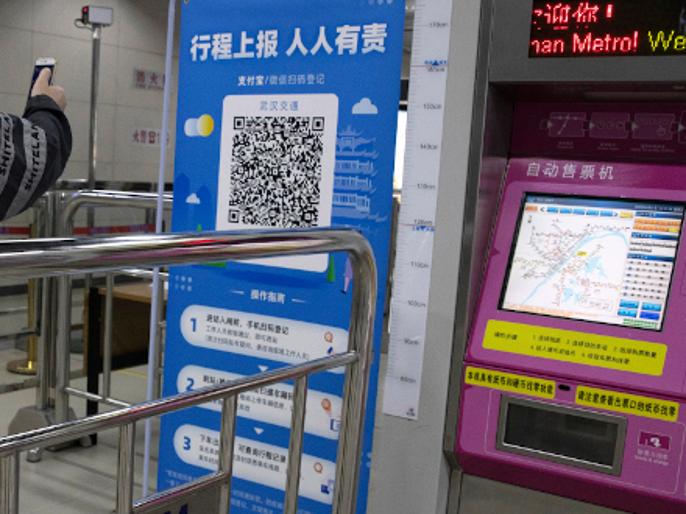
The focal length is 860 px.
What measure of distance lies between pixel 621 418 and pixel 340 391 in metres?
0.75

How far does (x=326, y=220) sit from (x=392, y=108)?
0.34m

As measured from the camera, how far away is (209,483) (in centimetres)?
156

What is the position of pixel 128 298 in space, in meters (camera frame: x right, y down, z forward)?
(-1.03, 0.20, 4.02)

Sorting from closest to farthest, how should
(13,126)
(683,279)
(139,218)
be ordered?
(13,126)
(683,279)
(139,218)

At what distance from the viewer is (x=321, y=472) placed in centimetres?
232

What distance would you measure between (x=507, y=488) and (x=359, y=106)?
1015mm

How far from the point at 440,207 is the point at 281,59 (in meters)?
0.65

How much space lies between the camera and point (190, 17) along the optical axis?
2.50 metres

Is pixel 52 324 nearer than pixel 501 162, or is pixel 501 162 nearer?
pixel 501 162

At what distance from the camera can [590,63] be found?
1.86m

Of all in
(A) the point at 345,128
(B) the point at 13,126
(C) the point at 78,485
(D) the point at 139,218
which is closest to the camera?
(B) the point at 13,126

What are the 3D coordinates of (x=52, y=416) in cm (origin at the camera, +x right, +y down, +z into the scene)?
(-123, 67, 349)

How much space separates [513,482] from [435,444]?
20 centimetres

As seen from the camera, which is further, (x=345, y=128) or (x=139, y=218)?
(x=139, y=218)

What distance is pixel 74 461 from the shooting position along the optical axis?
3.57 m

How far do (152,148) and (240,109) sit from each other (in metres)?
7.32

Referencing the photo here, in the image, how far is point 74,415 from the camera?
3.65 m

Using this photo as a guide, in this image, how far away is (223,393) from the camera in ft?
5.11

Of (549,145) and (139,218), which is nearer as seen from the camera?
(549,145)

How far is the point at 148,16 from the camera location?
9119 mm

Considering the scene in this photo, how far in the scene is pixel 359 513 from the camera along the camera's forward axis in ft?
7.47

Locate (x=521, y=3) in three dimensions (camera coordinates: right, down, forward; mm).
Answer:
(384, -548, 1932)
